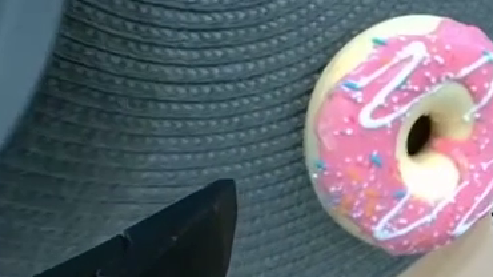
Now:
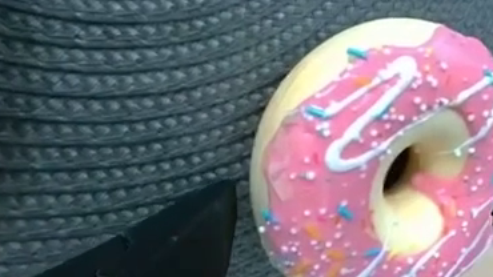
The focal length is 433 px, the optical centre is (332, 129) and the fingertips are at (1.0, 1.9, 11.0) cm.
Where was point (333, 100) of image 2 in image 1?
[363, 75]
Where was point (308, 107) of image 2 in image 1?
[345, 81]
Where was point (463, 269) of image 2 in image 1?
[478, 215]
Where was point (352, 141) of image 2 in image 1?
[379, 106]
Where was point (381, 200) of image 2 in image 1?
[405, 154]
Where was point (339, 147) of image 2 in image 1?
[369, 110]
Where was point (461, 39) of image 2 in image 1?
[462, 27]
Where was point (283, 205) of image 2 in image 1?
[330, 155]
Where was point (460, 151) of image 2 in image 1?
[468, 116]
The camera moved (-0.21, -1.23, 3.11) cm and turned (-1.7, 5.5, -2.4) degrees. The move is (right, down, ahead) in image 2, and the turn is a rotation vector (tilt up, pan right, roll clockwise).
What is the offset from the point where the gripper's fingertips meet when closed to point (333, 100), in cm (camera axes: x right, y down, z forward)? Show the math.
Match in image 1: (363, 75)
Lens distortion: small
Without the rotation = (363, 75) rotated by (1.7, -5.5, 2.4) degrees = (324, 63)
Shift in y = 63 − 100 = -37 px
Pixels from centre = 63 − 129 = -66 px
Depth = (focal length × move down − pixels from centre × move ahead) / shift = (433 × (-1.23) − (-66) × 3.11) / (-37) = (-532.59 − (-205.26)) / (-37) = -327.33 / (-37) = 8.8 cm
Right of the camera = (x − centre x) × depth / focal length = (333 − 332) × 8.8 / 433 = 0.0 cm
Down from the camera = (y − centre y) × depth / focal length = (100 − 129) × 8.8 / 433 = -0.6 cm
Offset = (right, down, depth) − fingertips = (0.0, -0.6, 8.8) − (1.0, 1.9, 11.0) = (-1.0, -2.5, -2.2) cm
If I closed now, would that point be between the fingertips? no
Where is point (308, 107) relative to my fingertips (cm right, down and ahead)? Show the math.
Match in image 1: (345, 81)
Lens distortion: small
Without the rotation = (345, 81) rotated by (1.7, -5.5, 2.4) degrees = (306, 68)
Shift in y = 68 − 107 = -39 px
Pixels from centre = 68 − 129 = -61 px
Depth = (focal length × move down − pixels from centre × move ahead) / shift = (433 × (-1.23) − (-61) × 3.11) / (-39) = (-532.59 − (-189.71)) / (-39) = -342.88 / (-39) = 8.8 cm
Right of the camera = (x − centre x) × depth / focal length = (308 − 332) × 8.8 / 433 = -0.5 cm
Down from the camera = (y − centre y) × depth / focal length = (107 − 129) × 8.8 / 433 = -0.4 cm
Offset = (right, down, depth) − fingertips = (-0.5, -0.4, 8.8) − (1.0, 1.9, 11.0) = (-1.5, -2.3, -2.2) cm
If I closed now, would that point be between the fingertips? no
